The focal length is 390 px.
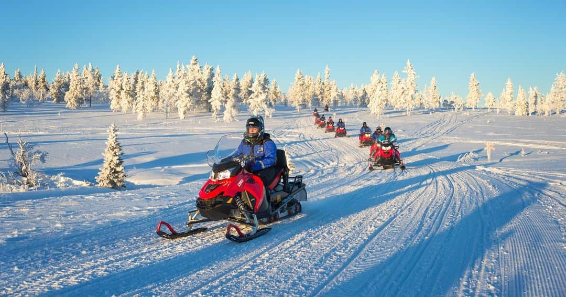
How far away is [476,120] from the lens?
63219 millimetres

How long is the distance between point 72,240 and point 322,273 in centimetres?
386

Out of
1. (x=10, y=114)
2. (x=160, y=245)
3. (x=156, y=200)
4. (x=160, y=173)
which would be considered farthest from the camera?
(x=10, y=114)

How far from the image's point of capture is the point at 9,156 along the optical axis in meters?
27.3

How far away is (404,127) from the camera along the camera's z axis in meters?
49.6

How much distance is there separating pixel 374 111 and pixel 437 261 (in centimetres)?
7048

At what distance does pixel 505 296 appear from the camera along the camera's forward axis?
161 inches

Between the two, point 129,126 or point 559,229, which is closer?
point 559,229

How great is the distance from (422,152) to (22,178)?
22202 millimetres

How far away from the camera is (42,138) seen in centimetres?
3541

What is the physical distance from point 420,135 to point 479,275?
35985 millimetres

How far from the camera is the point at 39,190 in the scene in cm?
1130

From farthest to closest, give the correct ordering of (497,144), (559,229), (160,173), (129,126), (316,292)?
(129,126)
(497,144)
(160,173)
(559,229)
(316,292)

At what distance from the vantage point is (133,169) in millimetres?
23594

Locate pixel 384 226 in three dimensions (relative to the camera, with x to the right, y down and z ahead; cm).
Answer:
(183, 141, 702)

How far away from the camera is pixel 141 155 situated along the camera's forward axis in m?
28.2

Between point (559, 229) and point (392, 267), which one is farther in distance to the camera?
point (559, 229)

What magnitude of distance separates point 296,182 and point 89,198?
493 centimetres

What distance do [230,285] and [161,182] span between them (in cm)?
1563

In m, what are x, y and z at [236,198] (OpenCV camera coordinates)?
(-0.76, 0.80, 6.33)

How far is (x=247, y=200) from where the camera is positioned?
6.51m

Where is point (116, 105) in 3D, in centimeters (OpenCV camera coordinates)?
(-3249, -844, 7612)

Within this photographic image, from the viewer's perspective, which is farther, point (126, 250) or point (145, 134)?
point (145, 134)
